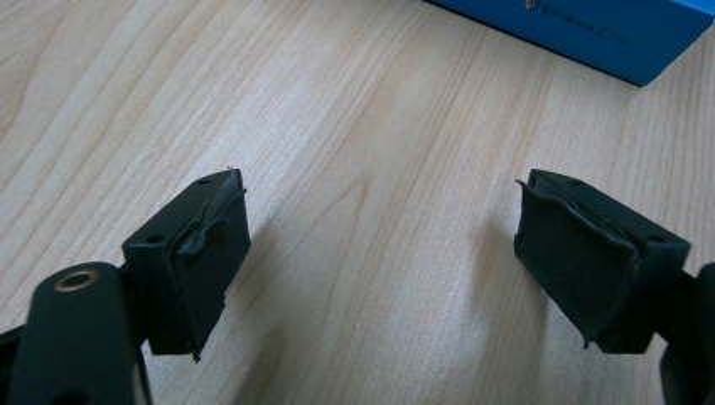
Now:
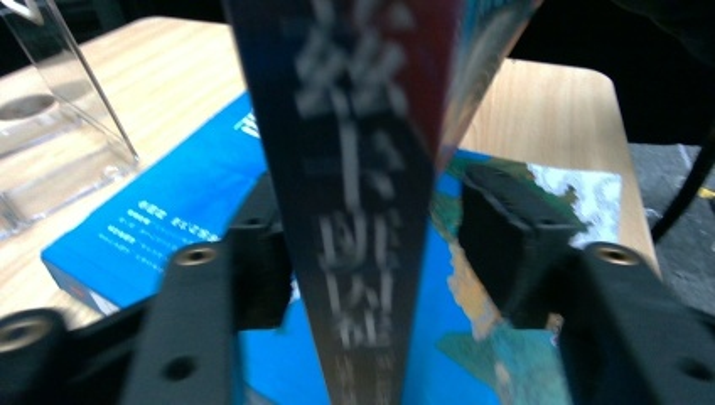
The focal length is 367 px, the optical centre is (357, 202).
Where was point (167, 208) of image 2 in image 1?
out of view
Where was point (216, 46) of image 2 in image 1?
out of view
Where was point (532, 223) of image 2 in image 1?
on the gripper
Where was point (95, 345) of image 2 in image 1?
on the gripper
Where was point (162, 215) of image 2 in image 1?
out of view
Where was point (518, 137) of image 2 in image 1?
out of view
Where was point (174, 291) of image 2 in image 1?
on the gripper
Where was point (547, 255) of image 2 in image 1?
on the gripper
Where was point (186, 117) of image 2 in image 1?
out of view
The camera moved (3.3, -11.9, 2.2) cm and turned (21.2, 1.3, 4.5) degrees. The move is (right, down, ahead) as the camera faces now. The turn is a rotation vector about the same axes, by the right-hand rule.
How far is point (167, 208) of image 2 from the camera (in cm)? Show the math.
In image 1: out of view, so can't triangulate
Depth ≈ 19.3 cm
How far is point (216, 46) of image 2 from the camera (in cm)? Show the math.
In image 1: out of view, so can't triangulate
Depth ≈ 44.1 cm
